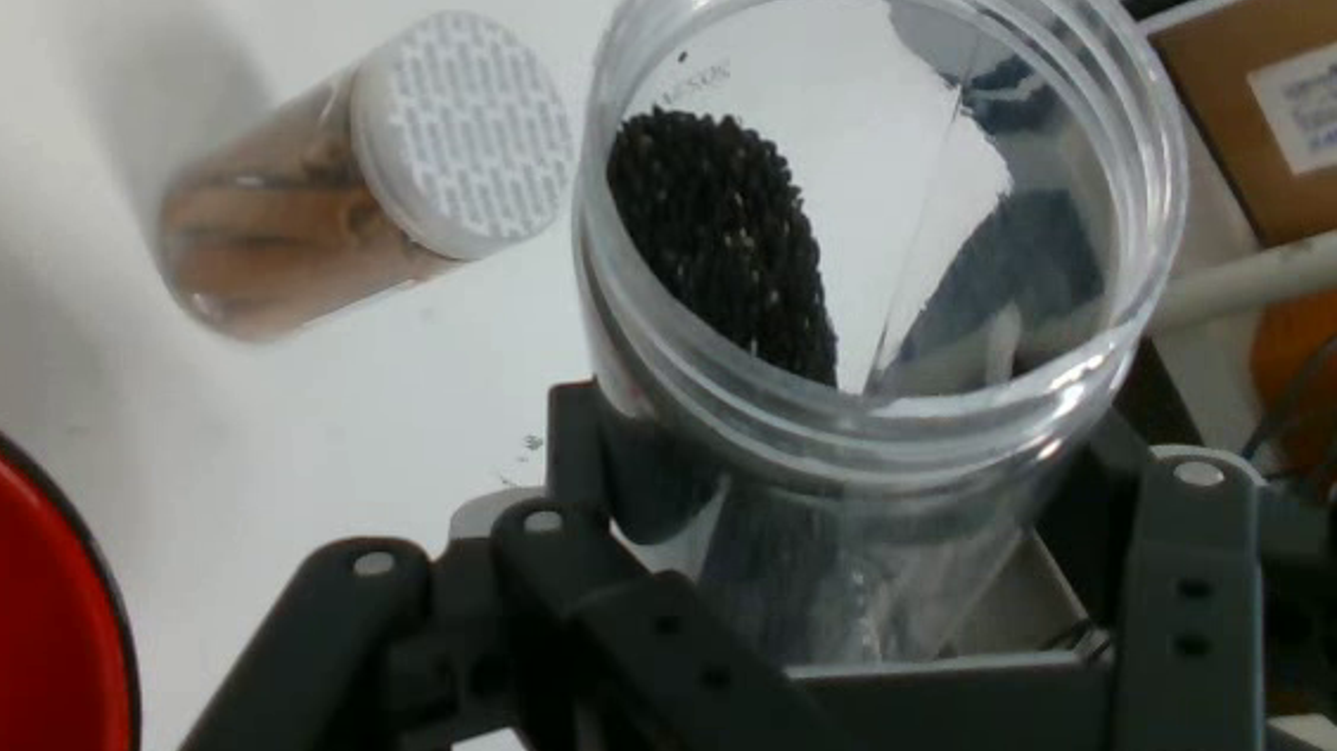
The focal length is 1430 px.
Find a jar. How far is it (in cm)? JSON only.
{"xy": [423, 162], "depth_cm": 35.2}
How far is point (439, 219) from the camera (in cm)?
35.5
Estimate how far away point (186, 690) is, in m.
0.400
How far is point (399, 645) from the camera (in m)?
0.133
